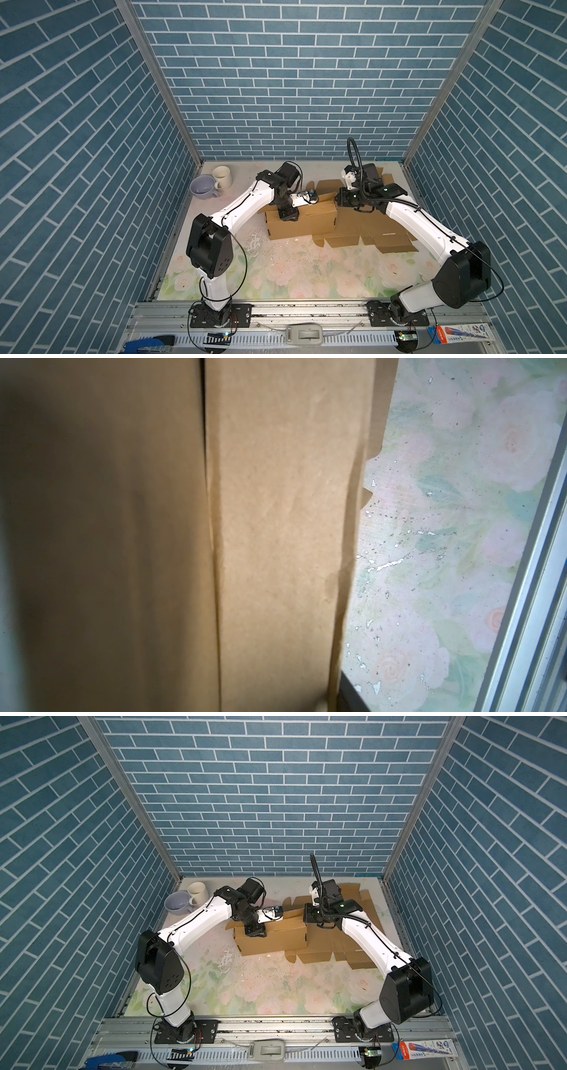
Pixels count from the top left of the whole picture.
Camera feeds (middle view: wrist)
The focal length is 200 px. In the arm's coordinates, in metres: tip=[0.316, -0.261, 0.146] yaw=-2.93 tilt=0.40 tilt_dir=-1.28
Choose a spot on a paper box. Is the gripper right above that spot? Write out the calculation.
Paper box: at (276, 541)
Going straight down, the gripper lands at: (277, 589)
Offset right in the picture: about 0.002 m
Offset up in the picture: about 0.055 m
Picture right, in the arm's axes = (cos(yaw), sin(yaw)) = (cos(-2.93), sin(-2.93)) = (-0.978, -0.210)
Picture up, in the arm's axes = (-sin(yaw), cos(yaw)) = (0.210, -0.978)
Move = offset right * picture right + offset up * picture up = 0.002 * (-0.978, -0.210) + 0.055 * (0.210, -0.978) = (0.010, -0.054) m
Target = tip + move = (0.316, -0.261) + (0.010, -0.054) = (0.326, -0.315) m
Length of the move = sqrt(0.010^2 + (-0.054)^2) = 0.055 m
Lined up (within 0.02 m)? 0.055 >= 0.02, so no
